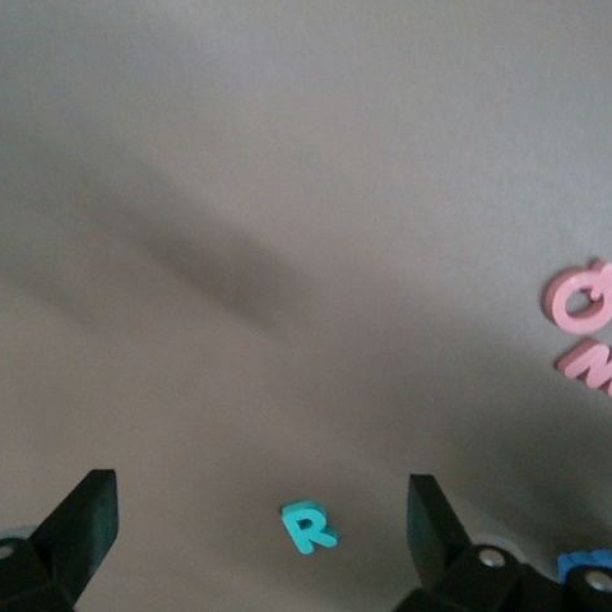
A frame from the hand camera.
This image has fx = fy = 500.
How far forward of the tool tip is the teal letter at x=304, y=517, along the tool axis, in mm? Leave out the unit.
130
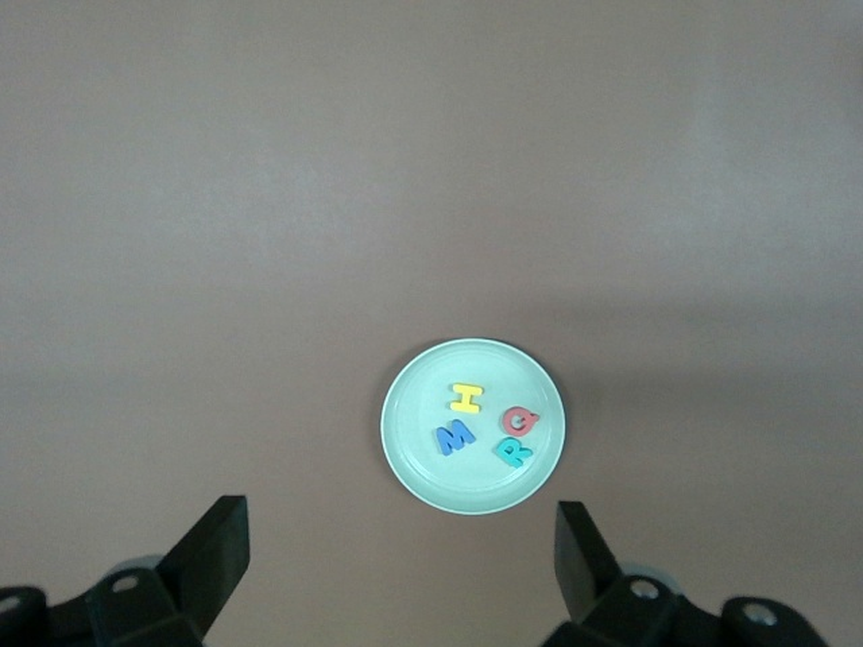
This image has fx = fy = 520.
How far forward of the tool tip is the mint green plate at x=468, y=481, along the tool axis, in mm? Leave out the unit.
419
